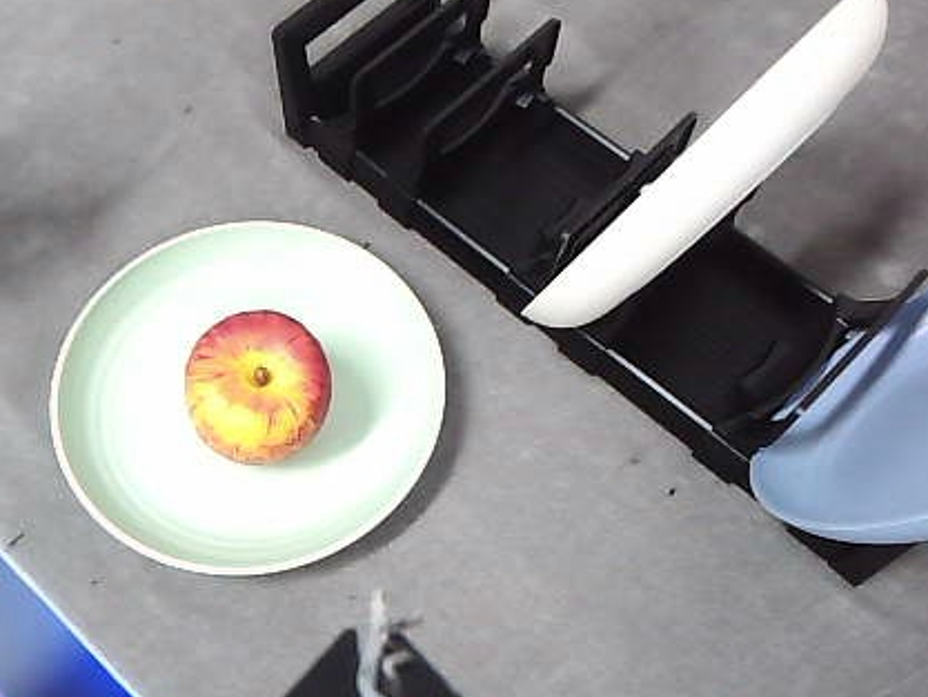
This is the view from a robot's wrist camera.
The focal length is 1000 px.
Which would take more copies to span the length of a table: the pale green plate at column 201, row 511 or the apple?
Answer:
The apple
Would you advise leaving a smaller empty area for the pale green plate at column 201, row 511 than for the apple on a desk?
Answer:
No
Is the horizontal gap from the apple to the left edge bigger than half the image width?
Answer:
No
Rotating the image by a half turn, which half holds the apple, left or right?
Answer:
Right
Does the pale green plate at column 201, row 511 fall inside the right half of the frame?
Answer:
No
